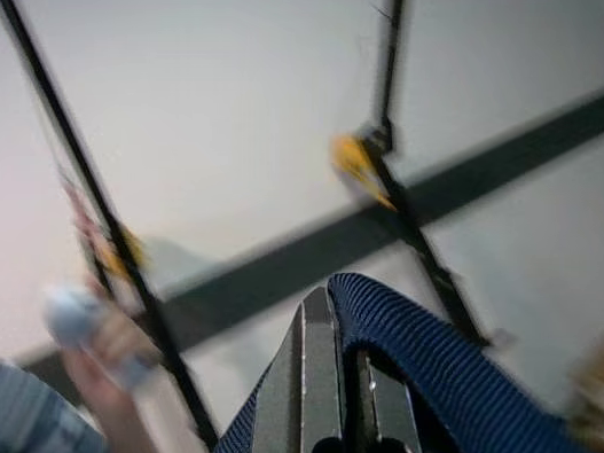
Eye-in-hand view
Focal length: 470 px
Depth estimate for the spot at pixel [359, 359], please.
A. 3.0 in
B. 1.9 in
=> A
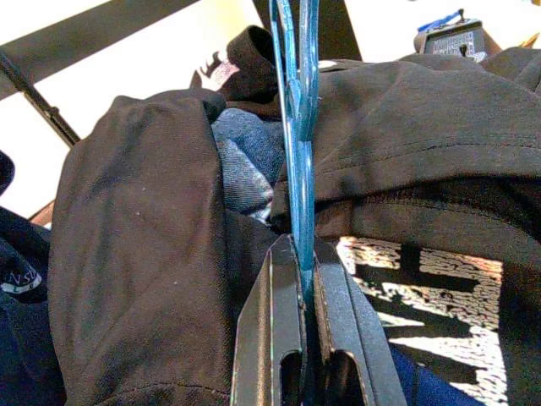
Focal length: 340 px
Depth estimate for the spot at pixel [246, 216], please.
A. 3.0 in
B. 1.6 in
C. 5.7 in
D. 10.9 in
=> C
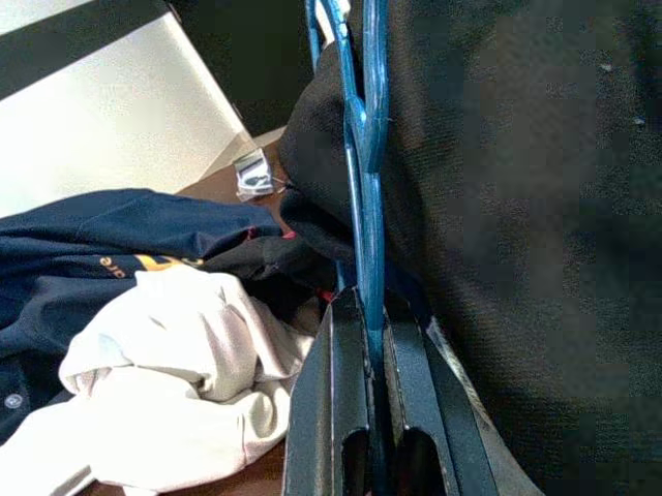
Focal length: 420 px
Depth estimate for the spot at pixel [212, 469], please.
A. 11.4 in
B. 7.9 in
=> B
